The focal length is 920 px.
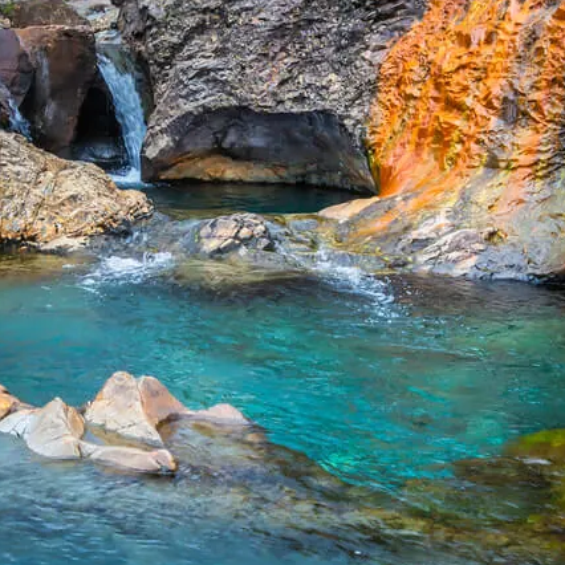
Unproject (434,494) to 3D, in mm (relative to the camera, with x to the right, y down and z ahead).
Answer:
(763, 1049, 5014)

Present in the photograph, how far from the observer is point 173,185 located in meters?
15.7

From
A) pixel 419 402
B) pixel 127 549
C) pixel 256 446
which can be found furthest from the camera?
pixel 419 402

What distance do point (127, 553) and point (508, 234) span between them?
22.2 ft

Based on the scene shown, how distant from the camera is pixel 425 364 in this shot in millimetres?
7242

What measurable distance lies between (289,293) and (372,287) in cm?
86

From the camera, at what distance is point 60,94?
15.2m

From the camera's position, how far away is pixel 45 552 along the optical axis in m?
3.98

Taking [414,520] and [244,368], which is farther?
[244,368]

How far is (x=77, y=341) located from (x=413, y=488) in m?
3.46

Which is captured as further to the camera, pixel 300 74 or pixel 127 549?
pixel 300 74

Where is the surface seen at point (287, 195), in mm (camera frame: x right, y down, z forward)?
(69, -1400, 14755)

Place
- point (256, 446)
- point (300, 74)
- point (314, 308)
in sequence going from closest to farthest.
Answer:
1. point (256, 446)
2. point (314, 308)
3. point (300, 74)

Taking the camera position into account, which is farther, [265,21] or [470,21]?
[265,21]

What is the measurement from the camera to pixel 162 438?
5.28 m

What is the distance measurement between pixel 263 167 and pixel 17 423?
10.7 m

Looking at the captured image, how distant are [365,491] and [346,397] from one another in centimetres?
158

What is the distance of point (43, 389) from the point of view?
255 inches

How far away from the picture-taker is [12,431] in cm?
525

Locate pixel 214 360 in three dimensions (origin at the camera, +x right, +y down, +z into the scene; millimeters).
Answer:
(-535, 578, 7293)

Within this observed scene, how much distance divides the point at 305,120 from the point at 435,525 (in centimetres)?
1028

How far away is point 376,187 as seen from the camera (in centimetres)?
1320

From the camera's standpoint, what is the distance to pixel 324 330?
795 cm
